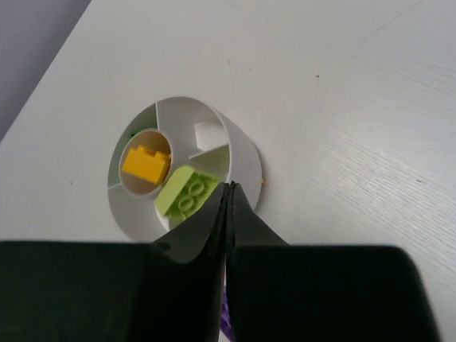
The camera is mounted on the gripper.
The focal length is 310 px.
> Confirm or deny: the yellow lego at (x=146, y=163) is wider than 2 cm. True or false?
true
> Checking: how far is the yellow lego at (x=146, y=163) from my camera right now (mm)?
250 mm
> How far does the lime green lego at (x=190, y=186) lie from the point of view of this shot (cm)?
25 cm
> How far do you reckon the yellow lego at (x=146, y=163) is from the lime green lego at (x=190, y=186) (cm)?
4 cm
